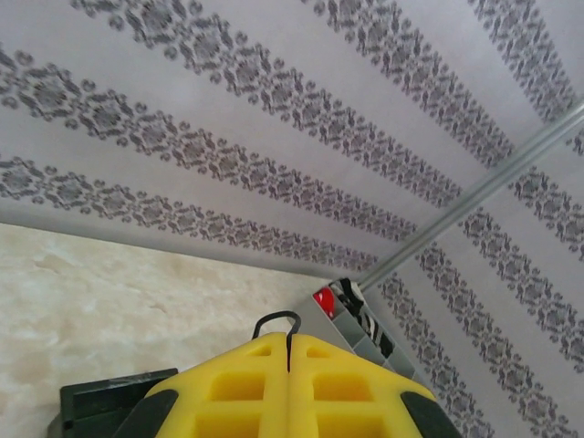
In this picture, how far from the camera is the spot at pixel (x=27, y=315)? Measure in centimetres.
42.1

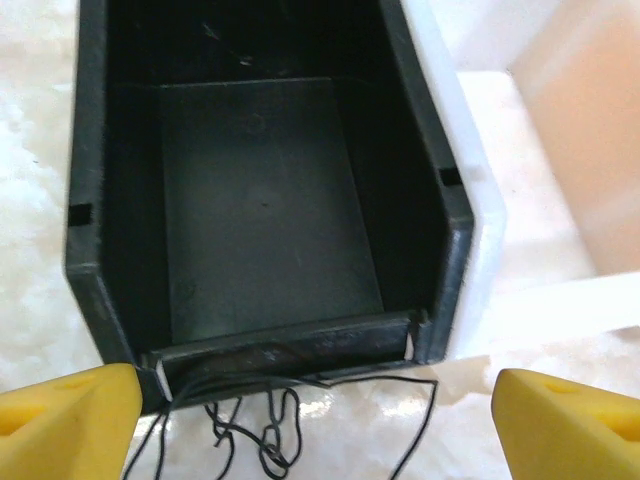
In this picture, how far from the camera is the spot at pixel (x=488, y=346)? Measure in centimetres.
15.5

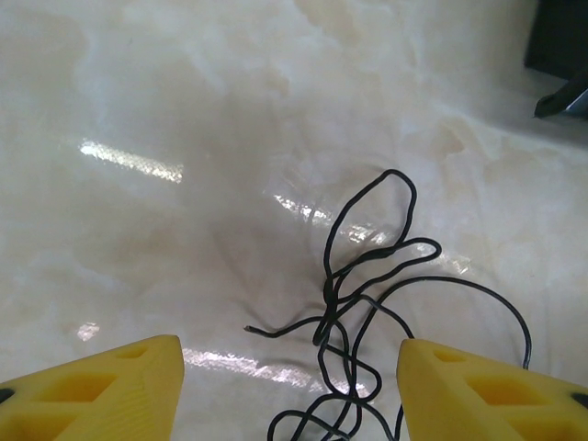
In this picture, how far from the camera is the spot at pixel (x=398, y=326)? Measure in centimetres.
14.1

